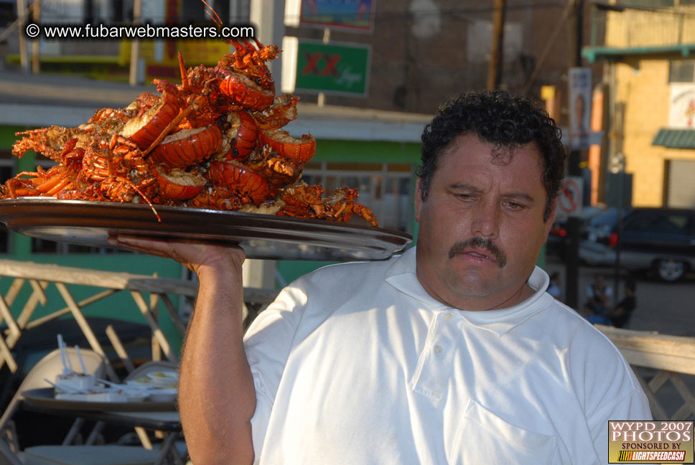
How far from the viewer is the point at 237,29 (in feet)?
8.86

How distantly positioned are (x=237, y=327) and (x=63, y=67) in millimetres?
22813

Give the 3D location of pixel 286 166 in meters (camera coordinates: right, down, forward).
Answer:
(-0.15, -0.16, 2.10)

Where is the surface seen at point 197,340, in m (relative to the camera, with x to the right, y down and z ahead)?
(-0.36, 0.26, 2.02)

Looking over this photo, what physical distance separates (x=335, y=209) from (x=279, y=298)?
310 mm

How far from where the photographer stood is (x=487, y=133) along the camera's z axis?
2193mm

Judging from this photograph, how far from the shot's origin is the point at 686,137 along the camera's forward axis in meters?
31.0

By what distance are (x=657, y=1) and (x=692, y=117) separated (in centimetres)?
486

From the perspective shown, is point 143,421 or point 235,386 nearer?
point 235,386

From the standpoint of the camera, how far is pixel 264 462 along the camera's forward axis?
6.86 ft

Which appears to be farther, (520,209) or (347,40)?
(347,40)

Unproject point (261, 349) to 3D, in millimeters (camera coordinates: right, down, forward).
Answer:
(-219, 299, 2178)

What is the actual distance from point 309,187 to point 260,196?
5.7 inches

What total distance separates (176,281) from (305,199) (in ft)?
9.67

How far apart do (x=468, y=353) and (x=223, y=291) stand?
63 cm

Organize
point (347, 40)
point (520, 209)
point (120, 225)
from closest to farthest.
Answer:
1. point (120, 225)
2. point (520, 209)
3. point (347, 40)

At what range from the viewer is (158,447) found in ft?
17.6

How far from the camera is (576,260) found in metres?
16.6

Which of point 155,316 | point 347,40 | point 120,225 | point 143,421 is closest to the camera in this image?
point 120,225

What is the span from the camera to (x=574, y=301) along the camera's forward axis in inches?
635

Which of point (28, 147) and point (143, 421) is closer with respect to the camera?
point (28, 147)

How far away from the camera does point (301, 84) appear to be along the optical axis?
1581 cm

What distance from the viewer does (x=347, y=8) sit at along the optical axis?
19.3 metres
